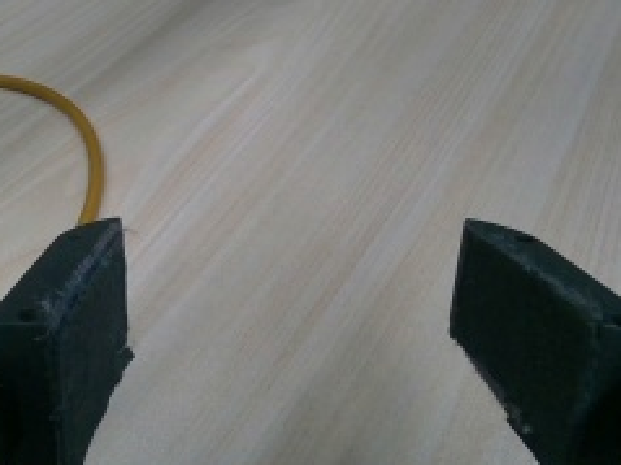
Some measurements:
### Farther one, the spot at x=79, y=206 or the spot at x=523, y=89?
The spot at x=523, y=89, by depth.

### whether the spot at x=1, y=68 is farther from the viewer than the spot at x=419, y=185
yes

### depth check: the spot at x=315, y=380 beyond the spot at x=424, y=183?
no

